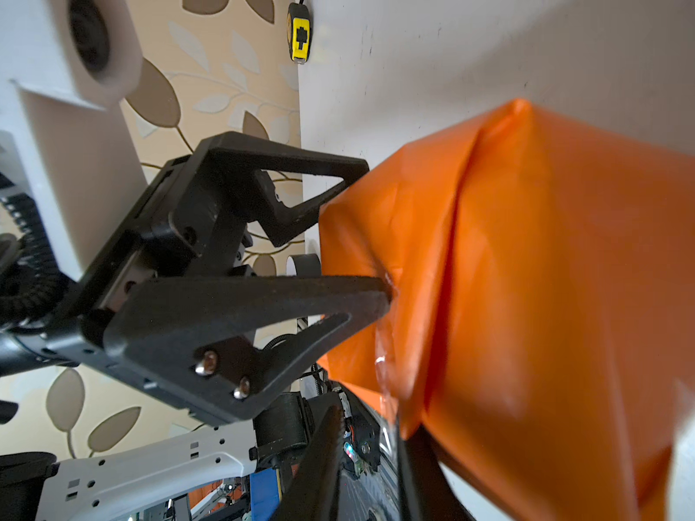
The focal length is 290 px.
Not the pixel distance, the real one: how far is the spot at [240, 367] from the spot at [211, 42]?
723 millimetres
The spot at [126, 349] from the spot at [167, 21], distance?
734 millimetres
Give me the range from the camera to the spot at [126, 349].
86 millimetres
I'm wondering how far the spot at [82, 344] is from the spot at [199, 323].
38 millimetres
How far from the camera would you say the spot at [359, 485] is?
464 millimetres
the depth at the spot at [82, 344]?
96 millimetres
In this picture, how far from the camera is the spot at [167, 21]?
584 millimetres
